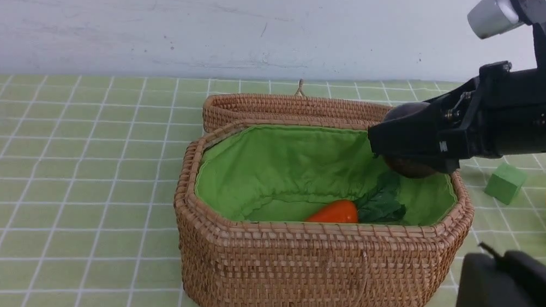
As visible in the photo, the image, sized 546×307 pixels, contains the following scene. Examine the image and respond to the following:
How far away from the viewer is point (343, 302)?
43.9 cm

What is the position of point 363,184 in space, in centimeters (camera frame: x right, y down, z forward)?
(10.0, 3.4, 53.6)

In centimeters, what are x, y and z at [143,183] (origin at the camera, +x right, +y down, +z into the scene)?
(-15.5, 3.6, 60.2)

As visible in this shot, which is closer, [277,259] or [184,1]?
[277,259]

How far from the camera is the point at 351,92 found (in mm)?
793

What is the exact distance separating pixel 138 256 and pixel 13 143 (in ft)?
0.816

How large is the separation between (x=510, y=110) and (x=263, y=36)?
491 millimetres

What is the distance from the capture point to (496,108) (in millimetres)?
336

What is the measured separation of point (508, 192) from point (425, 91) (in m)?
0.267

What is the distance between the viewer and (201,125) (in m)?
0.702

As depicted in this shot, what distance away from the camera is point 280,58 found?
2.589 feet

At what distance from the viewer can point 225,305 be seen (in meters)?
0.430

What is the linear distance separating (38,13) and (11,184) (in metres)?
0.272

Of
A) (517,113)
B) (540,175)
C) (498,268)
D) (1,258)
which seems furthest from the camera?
(540,175)

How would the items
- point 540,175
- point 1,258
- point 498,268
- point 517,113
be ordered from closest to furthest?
point 498,268 → point 517,113 → point 1,258 → point 540,175

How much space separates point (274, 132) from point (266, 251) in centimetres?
15.8

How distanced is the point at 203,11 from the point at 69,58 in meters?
0.218

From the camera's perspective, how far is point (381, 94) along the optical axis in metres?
0.797

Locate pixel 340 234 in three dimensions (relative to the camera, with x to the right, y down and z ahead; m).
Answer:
(0.055, 0.067, 0.400)

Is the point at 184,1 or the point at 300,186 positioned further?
the point at 184,1

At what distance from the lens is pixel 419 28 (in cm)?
76.5

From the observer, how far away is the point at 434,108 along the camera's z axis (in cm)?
37.7

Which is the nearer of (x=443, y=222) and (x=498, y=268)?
(x=498, y=268)
